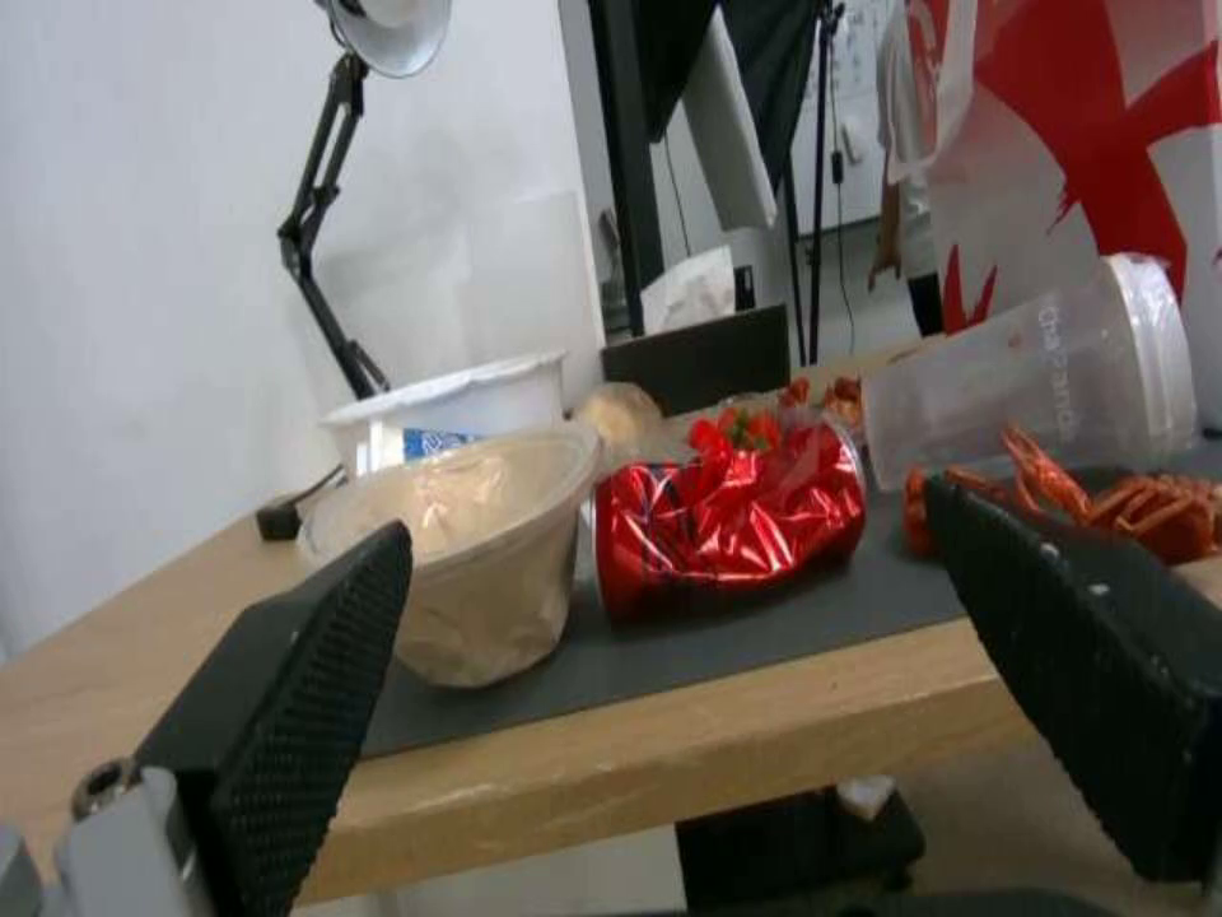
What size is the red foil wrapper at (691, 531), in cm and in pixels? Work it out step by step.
Physical span ≈ 12.9 cm
Endpoints: (595, 553), (864, 493)
Span in the image = sqrt((864 - 595)^2 + (553 - 493)^2) = 276 px
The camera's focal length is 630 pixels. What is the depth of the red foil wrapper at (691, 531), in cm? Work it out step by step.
Depth = focal length * physical span / span in the image = 630 * 12.9 / 276 = 29.4 cm
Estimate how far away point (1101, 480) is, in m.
0.327
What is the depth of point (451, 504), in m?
0.391
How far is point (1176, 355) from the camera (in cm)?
28.8
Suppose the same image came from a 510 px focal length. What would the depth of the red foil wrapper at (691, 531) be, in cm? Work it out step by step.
Depth = focal length * physical span / span in the image = 510 * 12.9 / 276 = 23.8 cm
